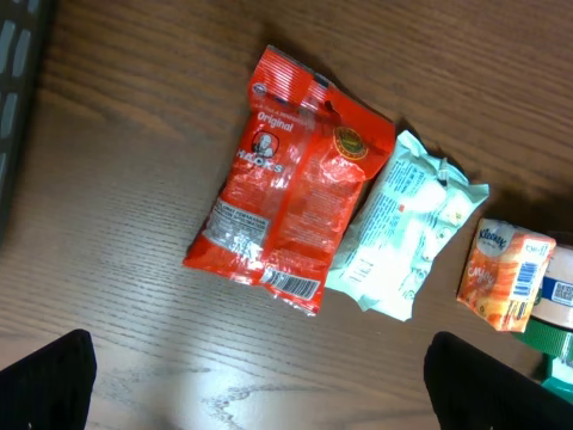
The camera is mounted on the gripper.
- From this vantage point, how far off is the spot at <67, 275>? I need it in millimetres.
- I'd estimate 290 mm.
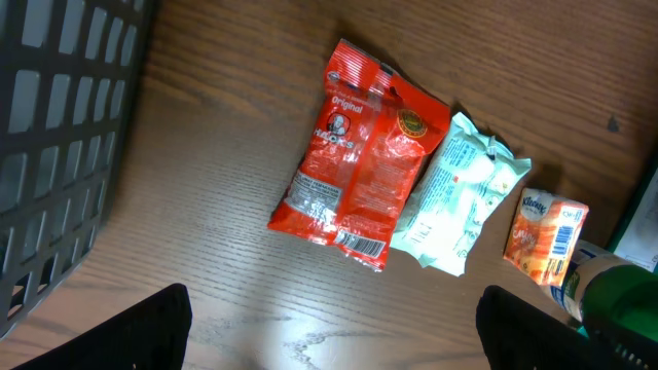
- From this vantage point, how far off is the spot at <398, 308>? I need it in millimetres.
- I'd estimate 337 mm.
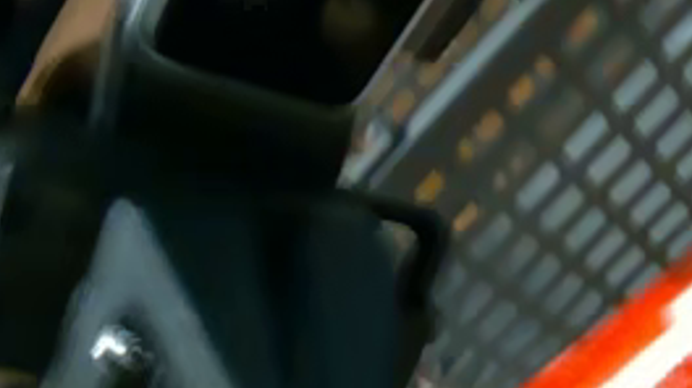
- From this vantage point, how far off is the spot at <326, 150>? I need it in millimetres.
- I'd estimate 171 mm.
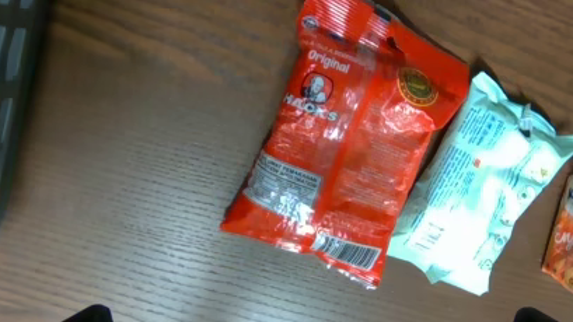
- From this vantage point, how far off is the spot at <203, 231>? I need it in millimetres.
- I'd estimate 309 mm.
